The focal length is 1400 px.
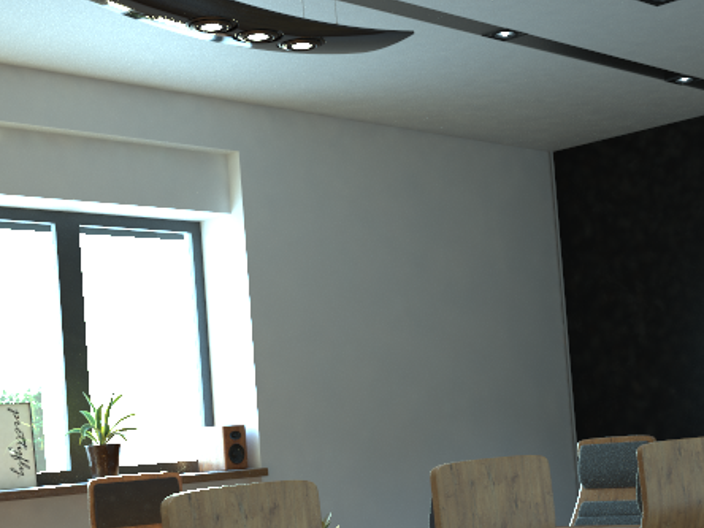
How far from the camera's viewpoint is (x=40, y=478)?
30.8 ft

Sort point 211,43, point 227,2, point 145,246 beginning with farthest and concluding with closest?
point 145,246 > point 211,43 > point 227,2

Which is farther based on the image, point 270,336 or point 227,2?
point 270,336

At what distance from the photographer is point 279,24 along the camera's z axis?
459cm

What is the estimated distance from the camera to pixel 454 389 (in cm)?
1160

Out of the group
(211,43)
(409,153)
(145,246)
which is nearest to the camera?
(211,43)

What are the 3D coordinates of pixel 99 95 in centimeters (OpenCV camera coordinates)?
(-166, -110, 957)

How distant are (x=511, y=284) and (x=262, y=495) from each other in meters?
9.90

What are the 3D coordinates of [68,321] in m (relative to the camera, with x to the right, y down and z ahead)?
(-1.92, 0.40, 9.73)

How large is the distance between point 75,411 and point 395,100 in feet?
10.8

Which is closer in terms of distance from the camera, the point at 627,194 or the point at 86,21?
the point at 86,21

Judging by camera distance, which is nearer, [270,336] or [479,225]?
[270,336]

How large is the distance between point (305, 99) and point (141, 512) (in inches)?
205

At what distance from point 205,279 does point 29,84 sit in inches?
82.1

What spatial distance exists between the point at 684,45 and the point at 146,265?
409 centimetres

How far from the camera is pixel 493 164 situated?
1238cm

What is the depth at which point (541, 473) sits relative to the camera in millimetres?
3269

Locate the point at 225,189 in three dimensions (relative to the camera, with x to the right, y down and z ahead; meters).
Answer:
(-0.91, -0.54, 10.38)

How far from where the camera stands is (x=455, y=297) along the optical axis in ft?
38.6

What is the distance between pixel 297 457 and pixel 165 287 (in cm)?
156

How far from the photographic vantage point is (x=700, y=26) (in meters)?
9.15

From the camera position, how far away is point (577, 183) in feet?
41.8

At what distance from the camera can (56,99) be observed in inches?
368
